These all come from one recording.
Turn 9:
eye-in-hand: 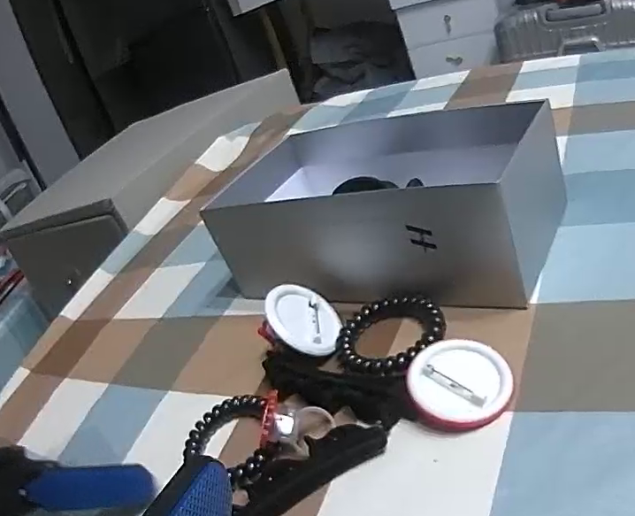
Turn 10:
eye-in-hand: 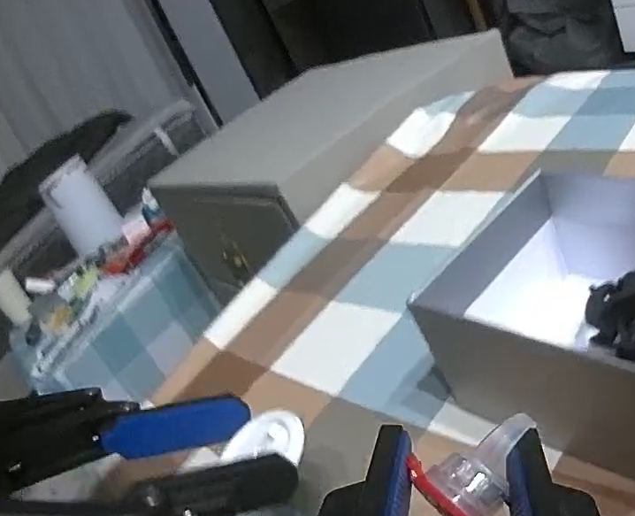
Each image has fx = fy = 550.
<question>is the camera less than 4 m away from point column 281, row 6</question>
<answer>yes</answer>
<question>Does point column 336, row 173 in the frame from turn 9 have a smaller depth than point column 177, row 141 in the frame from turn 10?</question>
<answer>yes</answer>
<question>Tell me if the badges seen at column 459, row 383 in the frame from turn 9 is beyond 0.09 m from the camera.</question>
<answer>yes</answer>
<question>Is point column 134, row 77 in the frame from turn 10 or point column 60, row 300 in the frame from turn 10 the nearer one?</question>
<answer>point column 60, row 300 in the frame from turn 10</answer>
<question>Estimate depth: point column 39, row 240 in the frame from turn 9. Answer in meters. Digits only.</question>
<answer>0.720</answer>
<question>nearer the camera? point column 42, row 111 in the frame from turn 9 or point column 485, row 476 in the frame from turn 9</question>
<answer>point column 485, row 476 in the frame from turn 9</answer>
